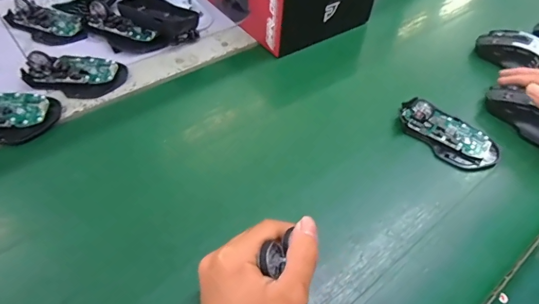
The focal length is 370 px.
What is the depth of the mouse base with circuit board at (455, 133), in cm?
42.4
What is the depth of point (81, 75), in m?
0.428
